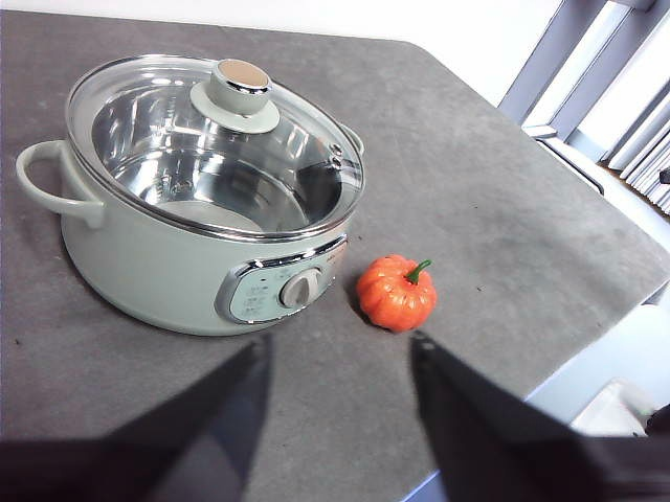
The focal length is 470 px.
> Which direction, right or left, gets the pumpkin at column 396, row 292 over to the pot at column 213, row 187?
Left
> Distance check: which is farther from the gripper's fingertips, the lid at column 203, row 143 or the knob at column 298, row 292?
The lid
> In image coordinates, must the pumpkin at column 396, row 292 move up or down to reach the lid at column 203, row 143?
Up
> In image coordinates, must the pumpkin at column 396, row 292 move up or down to reach the pot at column 213, row 187?
Up
